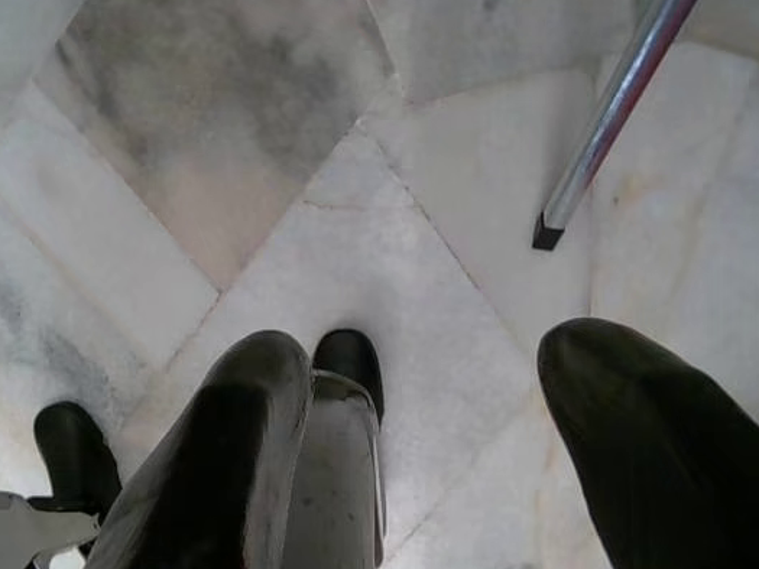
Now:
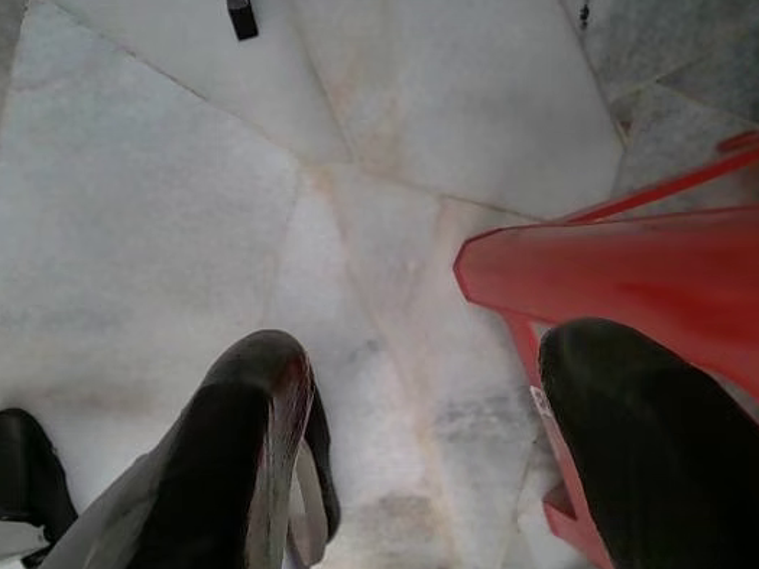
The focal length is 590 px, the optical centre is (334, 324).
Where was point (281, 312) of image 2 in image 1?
[459, 504]
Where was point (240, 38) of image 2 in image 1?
[534, 246]
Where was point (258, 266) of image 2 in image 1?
[455, 455]
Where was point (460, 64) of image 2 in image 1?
[730, 355]
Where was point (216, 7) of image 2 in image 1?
[523, 211]
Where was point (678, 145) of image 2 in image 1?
out of view
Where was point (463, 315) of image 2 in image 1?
out of view
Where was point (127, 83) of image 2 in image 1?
[411, 240]
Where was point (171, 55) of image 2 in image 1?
[463, 233]
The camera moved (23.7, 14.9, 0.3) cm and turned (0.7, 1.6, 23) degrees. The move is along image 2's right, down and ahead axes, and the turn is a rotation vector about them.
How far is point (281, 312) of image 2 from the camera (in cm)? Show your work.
Same point in image 1: (459, 504)
Lens distortion: small
Without the rotation = (459, 504) rotated by (-0.7, -1.6, -23) degrees = (504, 451)
Shift in x = 504 − 281 = 223 px
Pixels from centre = 504 − 334 = 170 px
Depth = (focal length × move right − pixels from centre × move ahead) ÷ shift = (590 × 23.7 − 170 × 0.3) ÷ 223 = (13983 − 51) ÷ 223 = 13932 ÷ 223 = 62.5 cm
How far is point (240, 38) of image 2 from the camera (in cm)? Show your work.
Same point in image 1: (534, 246)
Lens distortion: small
Without the rotation = (534, 246) rotated by (-0.7, -1.6, -23) degrees = (472, 186)
Shift in x = 472 − 240 = 232 px
Pixels from centre = 472 − 334 = 138 px
Depth = (focal length × move right − pixels from centre × move ahead) ÷ shift = (590 × 23.7 − 138 × 0.3) ÷ 232 = (13983 − 41.4) ÷ 232 = 13941.6 ÷ 232 = 60.1 cm
